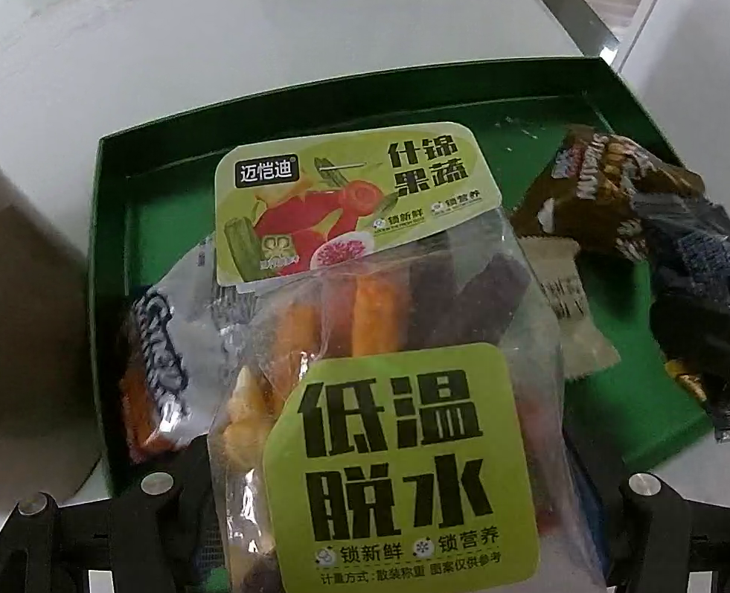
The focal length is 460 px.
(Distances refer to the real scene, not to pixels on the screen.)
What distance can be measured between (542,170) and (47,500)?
0.238 metres

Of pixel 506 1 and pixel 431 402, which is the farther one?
pixel 506 1

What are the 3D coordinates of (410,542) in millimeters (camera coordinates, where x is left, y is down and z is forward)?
(-6, 38, 64)

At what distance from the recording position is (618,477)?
0.073 m

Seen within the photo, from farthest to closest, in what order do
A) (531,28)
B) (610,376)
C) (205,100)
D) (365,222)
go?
(531,28) > (205,100) > (610,376) > (365,222)

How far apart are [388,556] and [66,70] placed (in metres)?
0.356

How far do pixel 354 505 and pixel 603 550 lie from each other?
44 millimetres

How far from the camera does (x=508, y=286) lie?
0.092 m

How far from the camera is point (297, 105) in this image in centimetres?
20.6

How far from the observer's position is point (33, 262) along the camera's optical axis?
119 millimetres

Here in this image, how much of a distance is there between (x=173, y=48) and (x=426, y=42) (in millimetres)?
170

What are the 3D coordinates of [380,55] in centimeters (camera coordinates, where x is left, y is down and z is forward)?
(-0.8, -14.7, 25.3)

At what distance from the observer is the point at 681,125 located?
3.507 ft

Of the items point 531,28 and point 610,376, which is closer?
point 610,376

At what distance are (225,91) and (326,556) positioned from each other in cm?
24.8

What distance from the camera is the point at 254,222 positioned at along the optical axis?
107mm

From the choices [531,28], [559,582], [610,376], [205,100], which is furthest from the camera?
[531,28]

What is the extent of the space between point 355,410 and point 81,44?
36.1 centimetres

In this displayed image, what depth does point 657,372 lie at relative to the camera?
0.573 ft

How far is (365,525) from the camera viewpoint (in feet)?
0.213

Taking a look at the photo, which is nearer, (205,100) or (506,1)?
(205,100)

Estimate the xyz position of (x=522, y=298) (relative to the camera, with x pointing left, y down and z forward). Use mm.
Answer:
(-32, 1, 91)

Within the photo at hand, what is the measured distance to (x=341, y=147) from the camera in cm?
11.3
